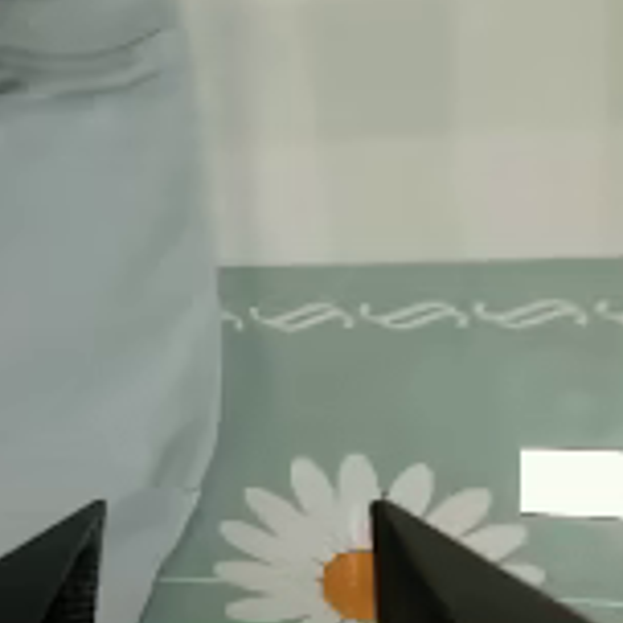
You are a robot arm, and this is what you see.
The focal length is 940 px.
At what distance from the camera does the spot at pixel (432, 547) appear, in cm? The depth is 16.8cm.
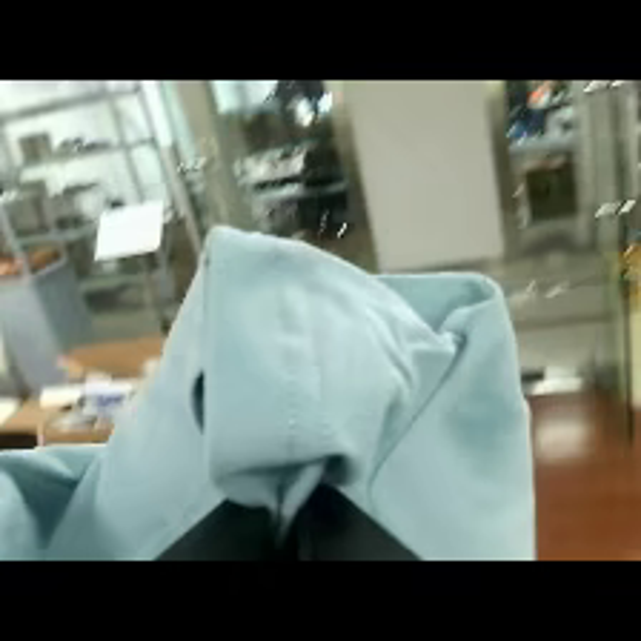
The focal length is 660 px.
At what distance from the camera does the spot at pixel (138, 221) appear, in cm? The depth is 388.0cm.
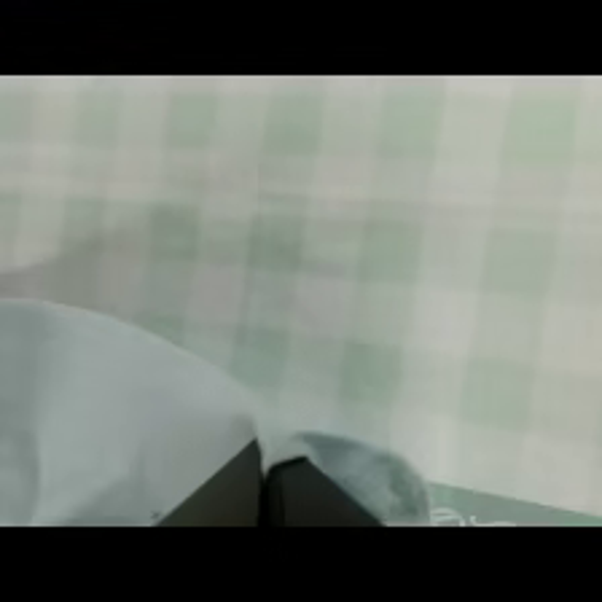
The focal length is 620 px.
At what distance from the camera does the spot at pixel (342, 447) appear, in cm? The depth is 41.2cm.
